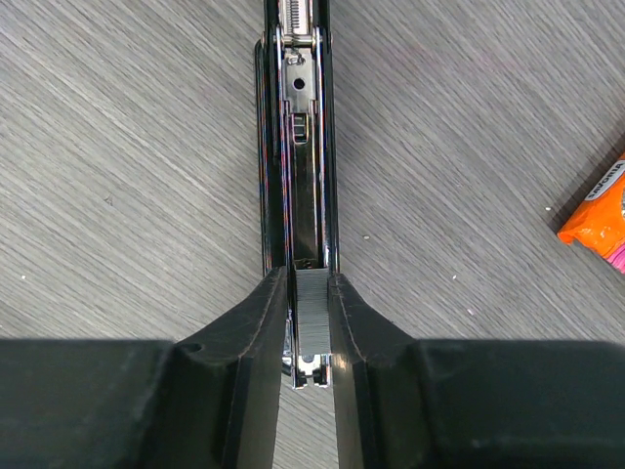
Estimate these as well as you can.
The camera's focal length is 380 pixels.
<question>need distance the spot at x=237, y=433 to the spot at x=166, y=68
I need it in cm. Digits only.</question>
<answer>14.5</answer>
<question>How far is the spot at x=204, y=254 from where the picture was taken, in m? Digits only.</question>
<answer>0.174</answer>
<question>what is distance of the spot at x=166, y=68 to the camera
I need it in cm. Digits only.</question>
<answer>15.6</answer>
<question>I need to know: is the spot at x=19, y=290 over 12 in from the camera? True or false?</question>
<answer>False</answer>
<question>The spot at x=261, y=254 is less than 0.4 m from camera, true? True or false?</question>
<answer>True</answer>
